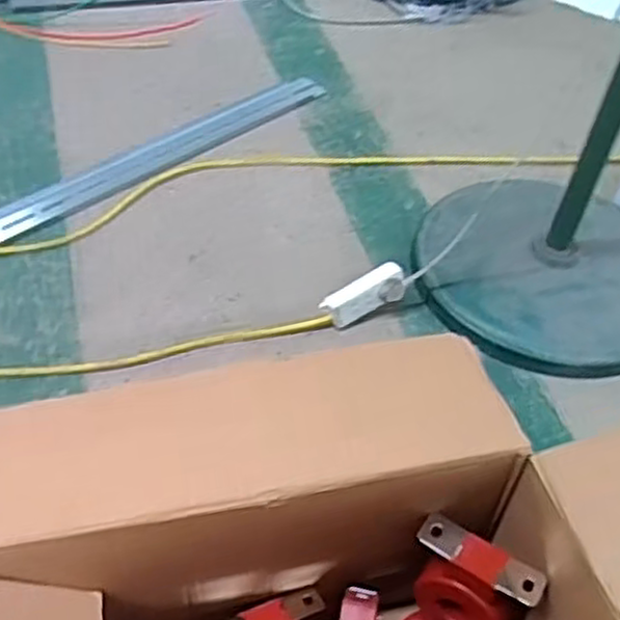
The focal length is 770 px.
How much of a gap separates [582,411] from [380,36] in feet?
3.202

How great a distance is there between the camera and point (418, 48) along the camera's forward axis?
64.53 inches

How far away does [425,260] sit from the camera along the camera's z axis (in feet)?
3.797

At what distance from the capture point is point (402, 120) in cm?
145.2

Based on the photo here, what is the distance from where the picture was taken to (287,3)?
67.71 inches

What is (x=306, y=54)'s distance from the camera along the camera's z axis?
5.131 feet

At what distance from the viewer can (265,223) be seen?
4.022 ft

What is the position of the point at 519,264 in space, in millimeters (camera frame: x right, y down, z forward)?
(307, -66, 1139)

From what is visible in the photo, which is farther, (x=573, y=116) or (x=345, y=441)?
(x=573, y=116)

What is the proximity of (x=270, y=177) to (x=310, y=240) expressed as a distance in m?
0.166

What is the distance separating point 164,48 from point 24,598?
4.081 ft

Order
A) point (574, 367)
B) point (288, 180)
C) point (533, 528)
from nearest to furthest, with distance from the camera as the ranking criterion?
1. point (533, 528)
2. point (574, 367)
3. point (288, 180)

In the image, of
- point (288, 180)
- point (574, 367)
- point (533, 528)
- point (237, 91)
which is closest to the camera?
point (533, 528)

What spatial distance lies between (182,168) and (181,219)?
0.147 meters

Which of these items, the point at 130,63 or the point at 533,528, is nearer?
the point at 533,528

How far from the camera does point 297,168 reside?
1.330 meters

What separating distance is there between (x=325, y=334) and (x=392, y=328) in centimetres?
9.7

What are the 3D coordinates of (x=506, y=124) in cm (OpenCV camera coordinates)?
(35.9, -33.9, 143.6)

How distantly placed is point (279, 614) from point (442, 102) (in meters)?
1.090

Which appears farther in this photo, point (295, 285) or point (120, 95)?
point (120, 95)

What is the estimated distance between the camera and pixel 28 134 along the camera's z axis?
1.339 m

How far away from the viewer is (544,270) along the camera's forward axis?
1131 millimetres

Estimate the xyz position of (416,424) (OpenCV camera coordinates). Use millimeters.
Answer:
(93, 100, 671)
